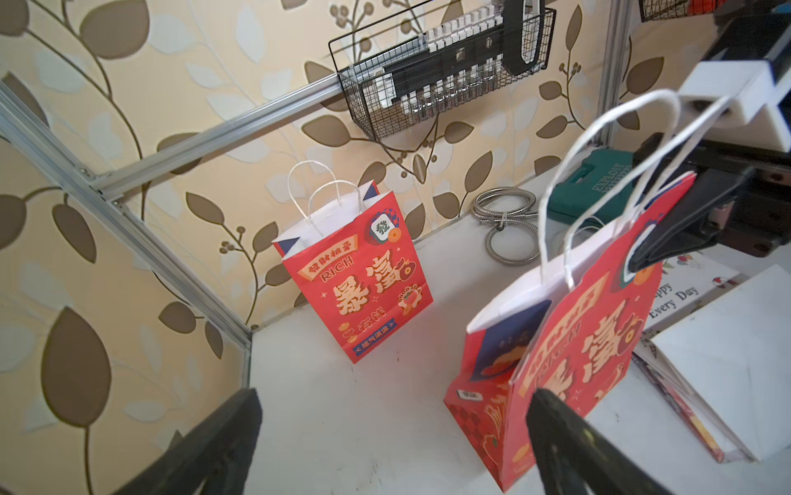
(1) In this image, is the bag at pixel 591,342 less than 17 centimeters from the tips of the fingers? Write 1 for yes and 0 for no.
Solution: 0
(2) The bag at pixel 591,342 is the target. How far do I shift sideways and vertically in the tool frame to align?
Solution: right: 17.0 centimeters / down: 8.8 centimeters
